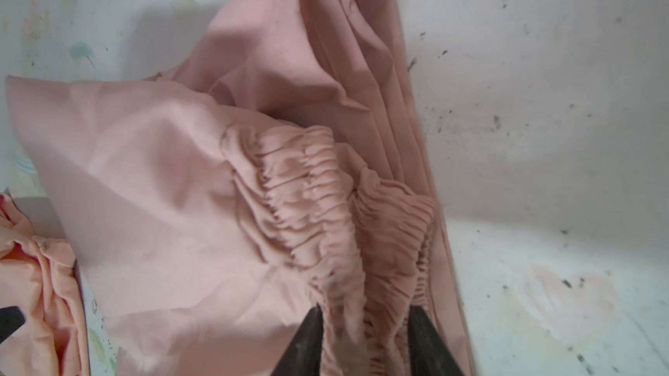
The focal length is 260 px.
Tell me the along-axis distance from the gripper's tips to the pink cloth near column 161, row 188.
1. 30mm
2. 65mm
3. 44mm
1

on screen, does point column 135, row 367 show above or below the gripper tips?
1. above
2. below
2

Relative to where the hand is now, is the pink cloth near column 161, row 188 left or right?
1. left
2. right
1

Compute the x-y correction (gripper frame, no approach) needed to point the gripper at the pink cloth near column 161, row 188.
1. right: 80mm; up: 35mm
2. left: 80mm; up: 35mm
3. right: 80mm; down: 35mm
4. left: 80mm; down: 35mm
2

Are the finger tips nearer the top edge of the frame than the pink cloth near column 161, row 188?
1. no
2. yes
1

